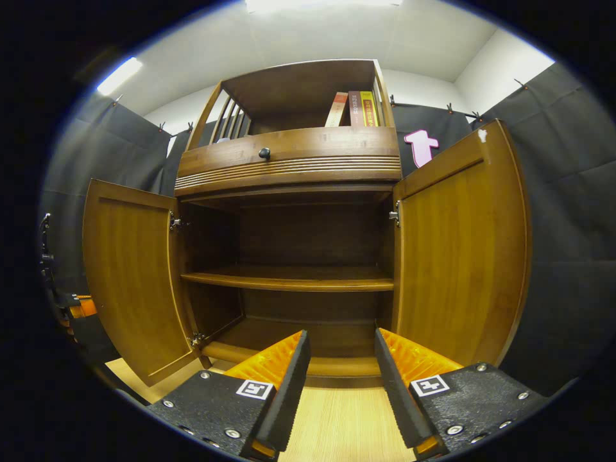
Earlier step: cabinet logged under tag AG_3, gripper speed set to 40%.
Prompt: What's the camera-distance offset of the surface at x=190, y=255 beyond the surface at x=351, y=179 (cm)? Answer in JSON.
Response: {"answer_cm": 13.4}

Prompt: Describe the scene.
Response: A wooden cabinet stands with both lower doors swung open, showing empty shelves inside. Above them is a drawer with a dark knob, and a few books stand in the open section on top. Two gripper fingers with orange parts reach in from the bottom, and dark curtains hang around the cabinet.

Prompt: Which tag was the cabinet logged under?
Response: The cabinet was logged under tag AG_3.

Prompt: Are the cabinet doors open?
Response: Yes, both are open.

Prompt: Checking: how far is the bare shelf at pixel x=287, y=280 from the dark-wood shoe cabinet at pixel x=287, y=167 (cm)? Answer in JSON.
Response: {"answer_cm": 28.7}

Prompt: What's nearer the camera in this picture, the bare shelf at pixel x=287, y=280 or the surface at x=205, y=240? Answer in JSON.
Response: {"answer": "bare shelf at pixel x=287, y=280"}

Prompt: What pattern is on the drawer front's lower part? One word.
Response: Grooves

